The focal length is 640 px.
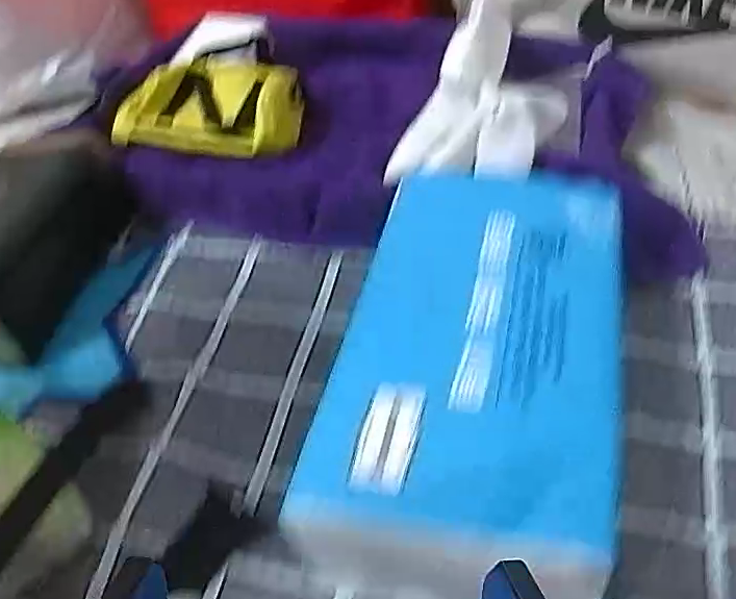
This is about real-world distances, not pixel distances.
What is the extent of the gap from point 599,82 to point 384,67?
0.523 feet

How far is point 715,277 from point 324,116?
256 mm

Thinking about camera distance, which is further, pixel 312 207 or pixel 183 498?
pixel 312 207

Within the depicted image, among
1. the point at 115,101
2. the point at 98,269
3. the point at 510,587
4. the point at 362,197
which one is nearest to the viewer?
the point at 510,587

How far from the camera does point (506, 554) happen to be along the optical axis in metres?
0.151

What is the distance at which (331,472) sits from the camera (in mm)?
172

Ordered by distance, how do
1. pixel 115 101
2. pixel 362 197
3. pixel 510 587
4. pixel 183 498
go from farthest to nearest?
pixel 115 101
pixel 362 197
pixel 183 498
pixel 510 587

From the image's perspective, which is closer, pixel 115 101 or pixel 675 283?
pixel 675 283

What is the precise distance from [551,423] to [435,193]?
11.3 cm

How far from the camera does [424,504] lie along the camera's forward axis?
16.0 centimetres

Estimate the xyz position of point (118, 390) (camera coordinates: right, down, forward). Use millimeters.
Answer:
(-113, 39, 271)

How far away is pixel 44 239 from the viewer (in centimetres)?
28.3

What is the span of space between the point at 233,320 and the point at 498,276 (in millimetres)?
135

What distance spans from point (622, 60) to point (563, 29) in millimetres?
47

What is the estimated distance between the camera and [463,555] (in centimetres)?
15.3

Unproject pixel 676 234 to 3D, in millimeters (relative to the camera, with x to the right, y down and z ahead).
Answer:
(144, -35, 275)

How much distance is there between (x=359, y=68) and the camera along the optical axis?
1.469 feet

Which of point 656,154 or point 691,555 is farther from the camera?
point 656,154

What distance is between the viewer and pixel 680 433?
0.736 feet

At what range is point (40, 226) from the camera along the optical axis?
28.0 centimetres

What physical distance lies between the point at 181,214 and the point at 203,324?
7.6 cm

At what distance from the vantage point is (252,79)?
1.269 ft

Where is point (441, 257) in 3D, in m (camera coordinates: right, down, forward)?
(0.026, -0.015, 0.224)
